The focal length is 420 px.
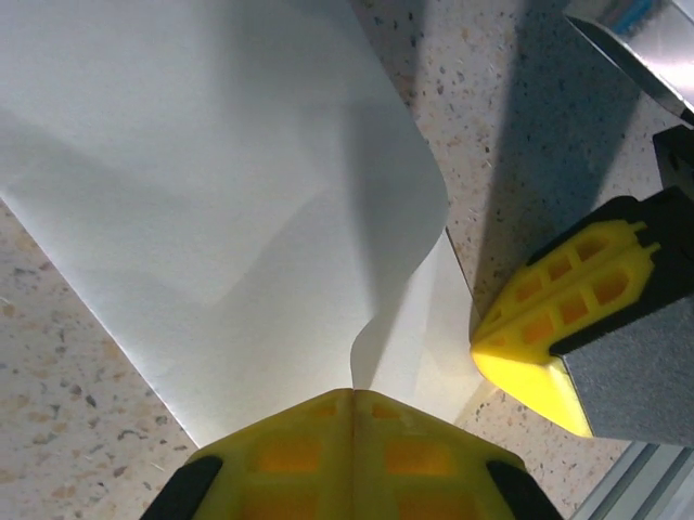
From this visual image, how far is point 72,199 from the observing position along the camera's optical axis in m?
0.088

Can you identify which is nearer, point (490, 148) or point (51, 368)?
point (51, 368)

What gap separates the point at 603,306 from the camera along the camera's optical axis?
111 millimetres

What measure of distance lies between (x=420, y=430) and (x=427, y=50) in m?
0.110

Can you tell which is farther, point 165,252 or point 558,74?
point 558,74

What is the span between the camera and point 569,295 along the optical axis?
12.3 centimetres

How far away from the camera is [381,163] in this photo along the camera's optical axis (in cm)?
12.5

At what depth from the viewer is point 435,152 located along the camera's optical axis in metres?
0.134

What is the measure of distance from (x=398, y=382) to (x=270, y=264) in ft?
0.190

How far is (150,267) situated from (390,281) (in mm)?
68

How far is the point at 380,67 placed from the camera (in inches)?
4.79

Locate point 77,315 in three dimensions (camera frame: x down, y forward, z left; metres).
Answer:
(0.012, 0.091, 0.058)

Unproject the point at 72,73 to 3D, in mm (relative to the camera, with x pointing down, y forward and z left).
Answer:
(-39, 86, 57)

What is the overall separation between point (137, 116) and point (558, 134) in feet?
0.484

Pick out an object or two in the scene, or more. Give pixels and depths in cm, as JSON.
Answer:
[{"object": "sheet", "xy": [218, 184], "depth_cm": 10.3}]

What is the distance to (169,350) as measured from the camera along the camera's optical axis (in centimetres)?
10.0

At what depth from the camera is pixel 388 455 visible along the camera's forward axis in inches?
2.76

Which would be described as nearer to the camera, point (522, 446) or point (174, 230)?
point (174, 230)
